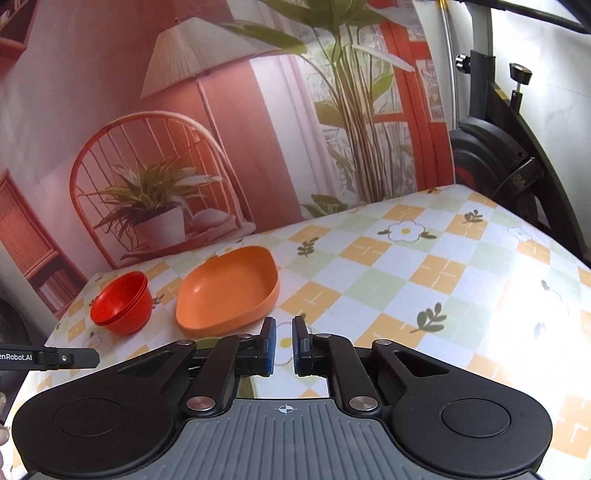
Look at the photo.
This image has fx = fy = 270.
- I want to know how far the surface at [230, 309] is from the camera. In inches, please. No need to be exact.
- Close to 14 in.
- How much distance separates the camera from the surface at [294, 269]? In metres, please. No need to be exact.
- That's 0.39 m.
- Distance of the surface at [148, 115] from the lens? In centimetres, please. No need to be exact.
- The camera is 46 cm from the surface at [148, 115].
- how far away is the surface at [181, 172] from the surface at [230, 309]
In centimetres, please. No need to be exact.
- 35 cm
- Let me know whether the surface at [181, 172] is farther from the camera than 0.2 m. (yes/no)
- yes
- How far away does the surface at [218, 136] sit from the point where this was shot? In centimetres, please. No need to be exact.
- It's roughly 52 cm from the lens.
